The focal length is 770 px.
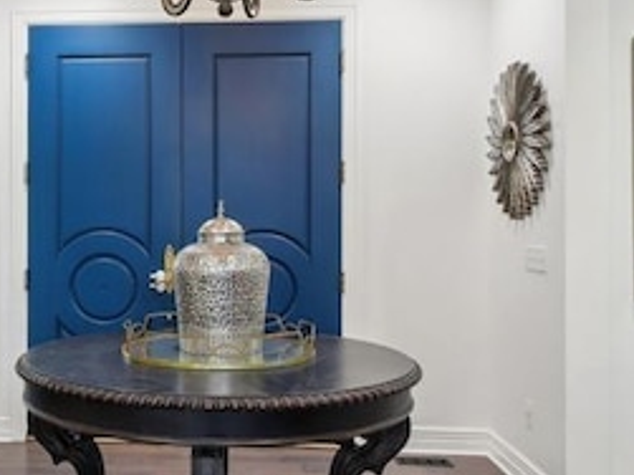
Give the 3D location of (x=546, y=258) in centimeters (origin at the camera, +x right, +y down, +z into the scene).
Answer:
(91, 9, 347)

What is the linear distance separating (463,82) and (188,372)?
109 inches

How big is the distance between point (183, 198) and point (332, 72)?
3.31ft

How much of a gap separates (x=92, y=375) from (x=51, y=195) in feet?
7.74

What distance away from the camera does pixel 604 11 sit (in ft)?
10.9

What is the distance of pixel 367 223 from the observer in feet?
13.5

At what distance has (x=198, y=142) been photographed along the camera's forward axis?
156 inches

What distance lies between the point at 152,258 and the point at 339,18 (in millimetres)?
1575

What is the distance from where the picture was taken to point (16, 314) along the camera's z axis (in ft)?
12.7

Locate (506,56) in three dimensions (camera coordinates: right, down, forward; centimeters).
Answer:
(85, -86, 390)

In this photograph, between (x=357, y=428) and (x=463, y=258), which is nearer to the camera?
(x=357, y=428)

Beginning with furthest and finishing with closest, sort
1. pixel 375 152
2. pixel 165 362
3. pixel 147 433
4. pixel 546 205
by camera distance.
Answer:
pixel 375 152
pixel 546 205
pixel 165 362
pixel 147 433

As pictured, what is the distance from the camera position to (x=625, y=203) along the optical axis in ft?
11.1

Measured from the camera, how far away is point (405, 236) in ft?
13.6

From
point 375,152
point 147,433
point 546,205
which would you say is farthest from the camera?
point 375,152

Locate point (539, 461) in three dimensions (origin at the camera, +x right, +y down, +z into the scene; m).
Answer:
(0.89, 0.94, 3.55)

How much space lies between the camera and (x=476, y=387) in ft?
13.7

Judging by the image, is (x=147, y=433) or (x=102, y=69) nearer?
(x=147, y=433)

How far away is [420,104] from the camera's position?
413 centimetres

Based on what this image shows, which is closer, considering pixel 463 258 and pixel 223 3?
pixel 223 3

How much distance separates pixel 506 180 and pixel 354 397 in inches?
92.2

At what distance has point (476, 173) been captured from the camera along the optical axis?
13.7 ft

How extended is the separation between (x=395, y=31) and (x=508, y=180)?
966 mm
